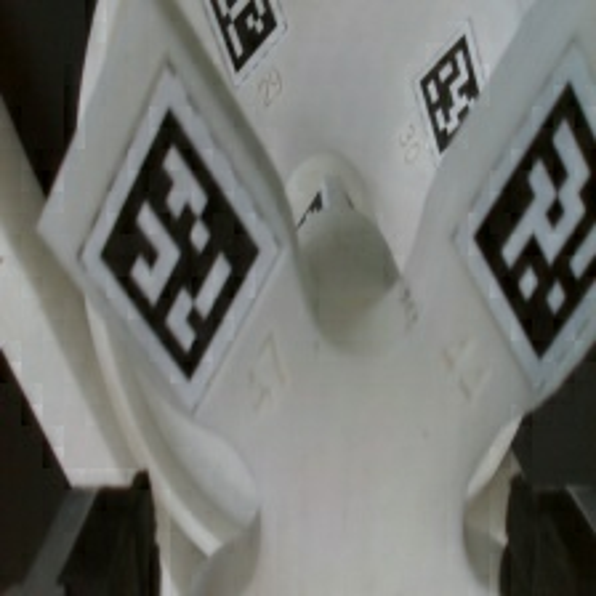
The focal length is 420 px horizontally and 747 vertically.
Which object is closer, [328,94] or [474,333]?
[474,333]

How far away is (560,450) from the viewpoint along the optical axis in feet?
0.708

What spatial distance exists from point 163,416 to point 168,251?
0.139m

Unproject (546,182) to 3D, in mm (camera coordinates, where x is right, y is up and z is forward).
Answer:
(41, 11, 71)

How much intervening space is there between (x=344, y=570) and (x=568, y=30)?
69mm

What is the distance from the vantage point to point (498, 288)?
7.5 centimetres

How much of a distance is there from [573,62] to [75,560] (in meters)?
0.090

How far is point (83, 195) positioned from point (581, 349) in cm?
9.0

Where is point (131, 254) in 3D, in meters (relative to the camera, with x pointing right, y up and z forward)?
(-0.030, 0.004, 0.073)

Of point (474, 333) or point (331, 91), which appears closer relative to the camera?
point (474, 333)

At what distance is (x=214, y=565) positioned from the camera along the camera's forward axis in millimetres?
91

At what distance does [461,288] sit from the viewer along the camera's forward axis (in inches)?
2.96

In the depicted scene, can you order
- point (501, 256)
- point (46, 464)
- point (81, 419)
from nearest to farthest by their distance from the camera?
point (501, 256), point (81, 419), point (46, 464)

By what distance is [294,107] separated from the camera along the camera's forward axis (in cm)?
17.6

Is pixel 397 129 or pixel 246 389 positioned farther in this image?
pixel 397 129

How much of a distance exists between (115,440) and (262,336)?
133 mm

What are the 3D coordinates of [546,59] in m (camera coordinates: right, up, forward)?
(0.039, 0.021, 0.068)

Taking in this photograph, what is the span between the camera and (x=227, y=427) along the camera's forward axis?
0.080 m

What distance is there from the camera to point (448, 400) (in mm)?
80

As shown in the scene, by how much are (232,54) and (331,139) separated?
45 millimetres

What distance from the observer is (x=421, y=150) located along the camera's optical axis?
18.1 centimetres

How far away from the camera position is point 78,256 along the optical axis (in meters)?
0.074

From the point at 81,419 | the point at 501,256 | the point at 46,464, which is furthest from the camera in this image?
the point at 46,464
